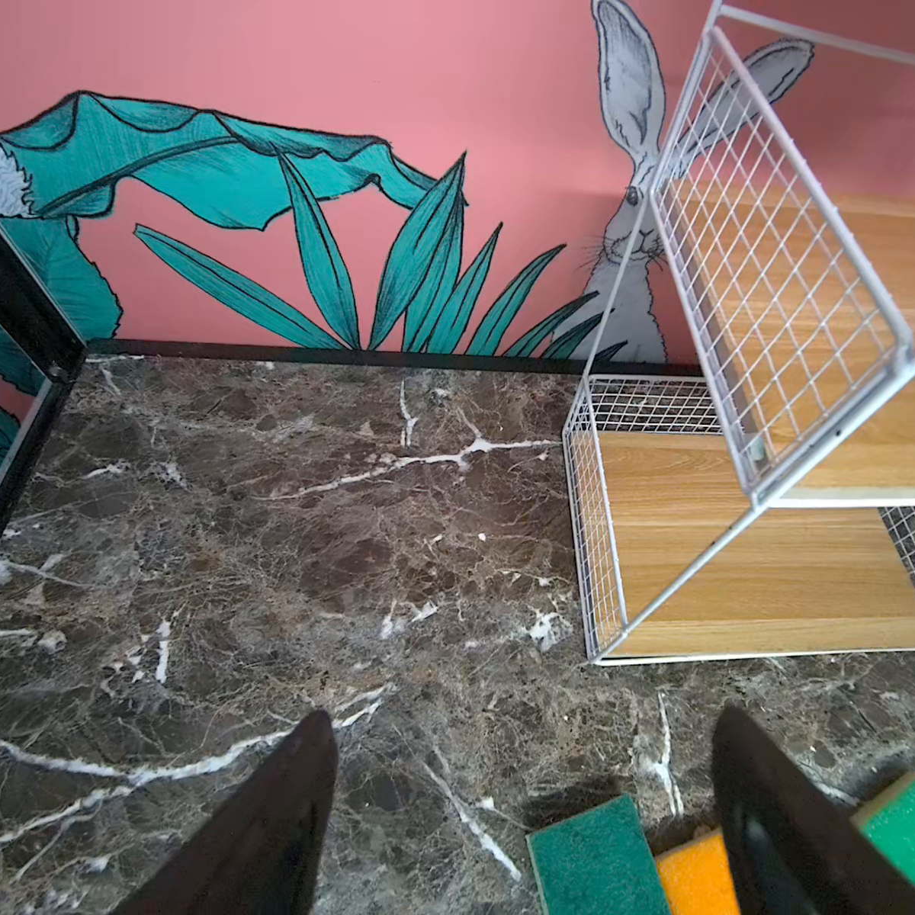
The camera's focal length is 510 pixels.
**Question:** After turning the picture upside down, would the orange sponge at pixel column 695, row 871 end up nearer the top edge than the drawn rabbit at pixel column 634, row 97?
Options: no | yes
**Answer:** yes

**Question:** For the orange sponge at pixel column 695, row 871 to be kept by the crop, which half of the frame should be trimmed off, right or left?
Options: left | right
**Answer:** left

